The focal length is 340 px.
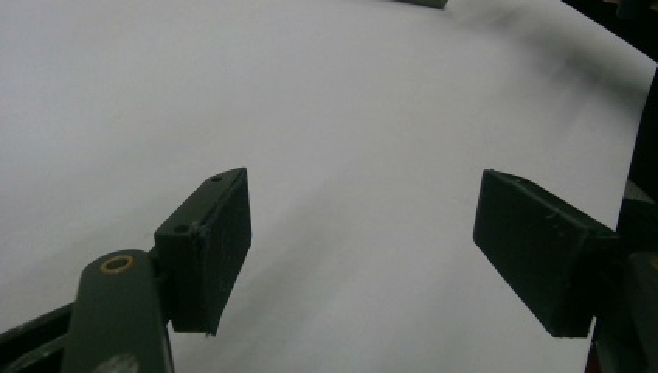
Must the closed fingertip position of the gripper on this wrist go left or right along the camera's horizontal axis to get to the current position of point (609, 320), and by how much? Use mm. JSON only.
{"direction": "right", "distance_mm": 46}

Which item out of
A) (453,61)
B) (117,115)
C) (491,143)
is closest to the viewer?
(117,115)

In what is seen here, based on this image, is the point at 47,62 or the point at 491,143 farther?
the point at 491,143

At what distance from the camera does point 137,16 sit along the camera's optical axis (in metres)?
0.208

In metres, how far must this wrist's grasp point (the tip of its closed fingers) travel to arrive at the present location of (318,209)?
0.062

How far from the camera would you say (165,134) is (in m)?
0.168

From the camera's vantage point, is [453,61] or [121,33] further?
[453,61]

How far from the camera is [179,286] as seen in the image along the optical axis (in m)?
0.065

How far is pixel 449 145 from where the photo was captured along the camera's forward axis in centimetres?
22.8

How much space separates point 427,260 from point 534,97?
8.47 inches

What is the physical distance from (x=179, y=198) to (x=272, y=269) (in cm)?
5.3

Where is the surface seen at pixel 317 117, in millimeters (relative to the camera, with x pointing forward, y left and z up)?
(206, 7, 42)

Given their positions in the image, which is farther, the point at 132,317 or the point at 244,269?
the point at 244,269

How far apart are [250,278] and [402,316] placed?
70mm

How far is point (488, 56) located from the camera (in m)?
0.311

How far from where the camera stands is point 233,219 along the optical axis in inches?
3.30

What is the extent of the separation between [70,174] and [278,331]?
111 millimetres

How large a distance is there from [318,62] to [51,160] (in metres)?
0.163

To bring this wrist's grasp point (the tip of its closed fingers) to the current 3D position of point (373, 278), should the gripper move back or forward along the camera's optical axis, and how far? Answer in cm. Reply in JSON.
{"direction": "forward", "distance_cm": 4.7}

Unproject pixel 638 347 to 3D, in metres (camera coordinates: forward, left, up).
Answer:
(0.061, -0.057, -0.029)

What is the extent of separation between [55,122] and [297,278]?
13.3 cm

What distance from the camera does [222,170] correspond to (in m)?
0.166

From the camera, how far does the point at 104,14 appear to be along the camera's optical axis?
20.0 cm

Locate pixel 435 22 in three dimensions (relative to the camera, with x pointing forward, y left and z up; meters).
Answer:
(0.318, -0.101, 0.155)

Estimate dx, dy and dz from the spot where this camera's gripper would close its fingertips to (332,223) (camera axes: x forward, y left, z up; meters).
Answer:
(0.057, 0.008, -0.016)

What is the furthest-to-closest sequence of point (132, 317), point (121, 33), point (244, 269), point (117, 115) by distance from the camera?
point (121, 33) → point (117, 115) → point (244, 269) → point (132, 317)

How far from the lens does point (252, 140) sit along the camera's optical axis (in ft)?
0.596
